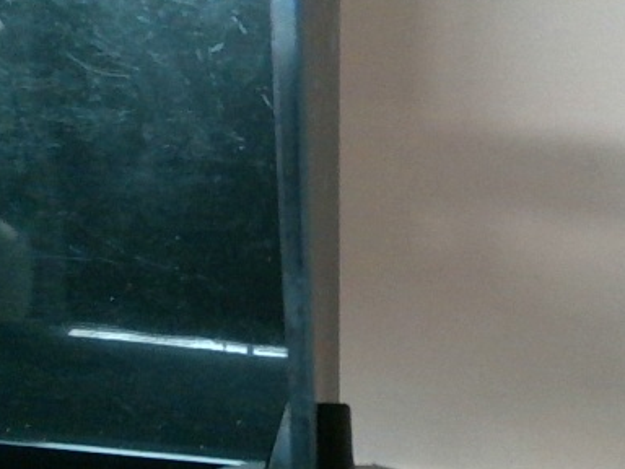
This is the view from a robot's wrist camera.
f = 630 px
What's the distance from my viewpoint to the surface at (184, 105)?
About 18.8 cm

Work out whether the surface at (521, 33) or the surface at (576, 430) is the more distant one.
The surface at (576, 430)

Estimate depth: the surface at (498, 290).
About 28.4 cm

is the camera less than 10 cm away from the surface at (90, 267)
No

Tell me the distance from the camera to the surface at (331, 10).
About 12.8 cm

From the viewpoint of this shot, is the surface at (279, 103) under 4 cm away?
No

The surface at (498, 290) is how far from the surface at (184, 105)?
About 16.8 cm

